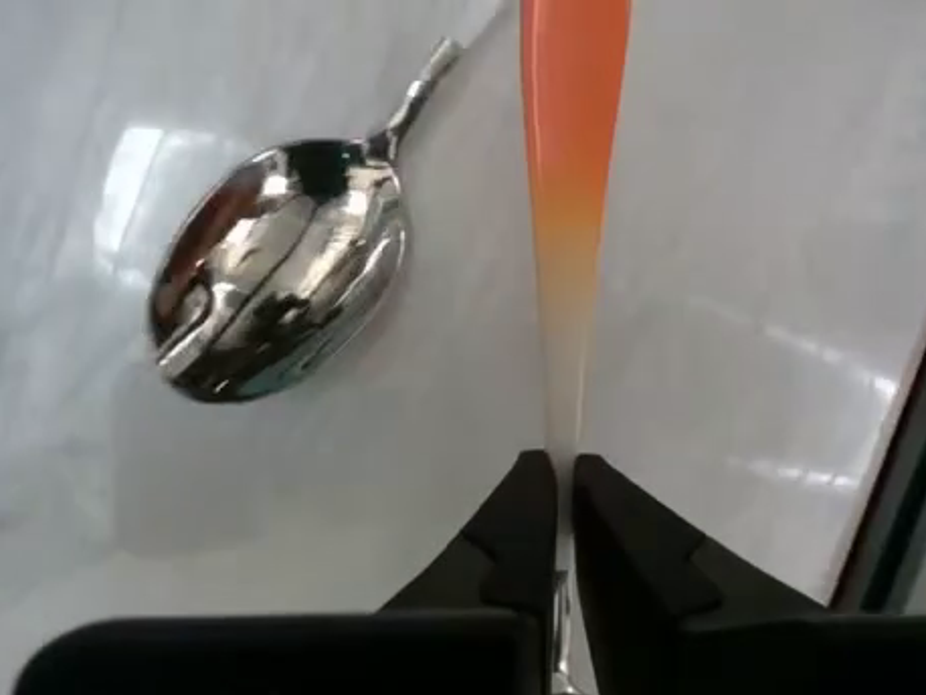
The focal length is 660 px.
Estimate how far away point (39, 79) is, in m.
0.106
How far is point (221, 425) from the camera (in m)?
0.118
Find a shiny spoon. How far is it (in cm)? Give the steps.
Pixel: (304, 188)
Edges: (287, 143), (403, 259)
Size in the image = √((403 − 287)² + (259 − 143)²) = 164 px
Real size ≈ 2.7 cm
Depth = focal length × real size ÷ size in the image = 660 × 2.7 ÷ 164 = 10.9 cm
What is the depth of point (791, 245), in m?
0.140
